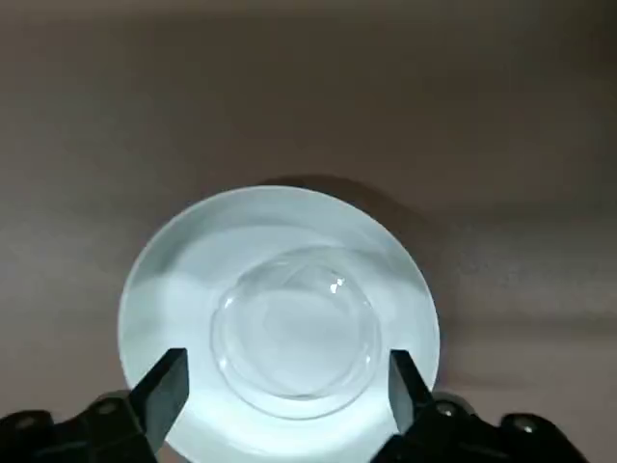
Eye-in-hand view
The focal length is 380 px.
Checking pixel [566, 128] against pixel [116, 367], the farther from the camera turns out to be pixel [116, 367].
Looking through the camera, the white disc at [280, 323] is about 230 millimetres away.
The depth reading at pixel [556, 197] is 208 millimetres.
